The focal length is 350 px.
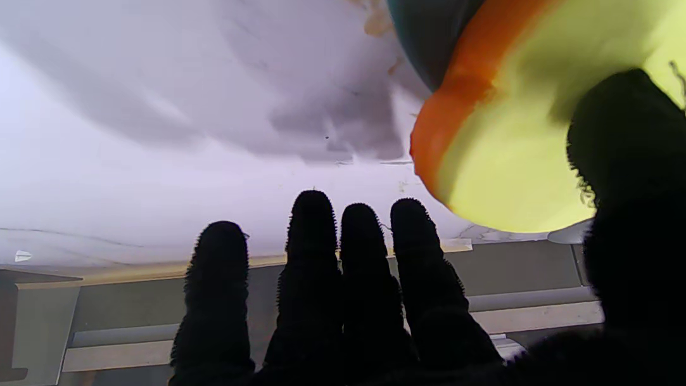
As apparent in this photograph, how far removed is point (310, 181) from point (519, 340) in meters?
0.37

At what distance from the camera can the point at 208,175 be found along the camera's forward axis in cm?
18.9

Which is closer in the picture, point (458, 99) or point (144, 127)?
point (458, 99)

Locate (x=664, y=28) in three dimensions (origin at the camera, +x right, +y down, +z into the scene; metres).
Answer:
(0.057, -0.029, 0.057)

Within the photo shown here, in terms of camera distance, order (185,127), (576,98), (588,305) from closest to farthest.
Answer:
1. (576,98)
2. (185,127)
3. (588,305)

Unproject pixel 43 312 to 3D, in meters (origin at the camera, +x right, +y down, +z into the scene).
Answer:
(-0.384, 0.154, 0.463)

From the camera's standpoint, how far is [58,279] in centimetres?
47.2

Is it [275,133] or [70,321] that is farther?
[70,321]

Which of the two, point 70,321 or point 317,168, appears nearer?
point 317,168

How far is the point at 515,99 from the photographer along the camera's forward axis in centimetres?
6.9

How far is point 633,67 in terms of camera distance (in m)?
0.06

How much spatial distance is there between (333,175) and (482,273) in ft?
1.10

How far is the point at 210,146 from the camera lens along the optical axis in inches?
6.24

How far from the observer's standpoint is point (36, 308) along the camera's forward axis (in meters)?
0.47

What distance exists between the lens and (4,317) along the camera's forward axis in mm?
461

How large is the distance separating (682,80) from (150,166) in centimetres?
19.8

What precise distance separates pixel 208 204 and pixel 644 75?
0.22 metres

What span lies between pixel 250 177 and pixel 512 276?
0.39m

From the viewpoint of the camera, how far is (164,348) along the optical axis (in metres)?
0.44

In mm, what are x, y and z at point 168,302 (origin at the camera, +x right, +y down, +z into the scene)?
(-225, 141, 459)

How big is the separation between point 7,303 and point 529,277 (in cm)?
67.9

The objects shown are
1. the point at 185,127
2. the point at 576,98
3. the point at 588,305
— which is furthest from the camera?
the point at 588,305

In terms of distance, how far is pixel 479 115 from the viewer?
0.07 metres
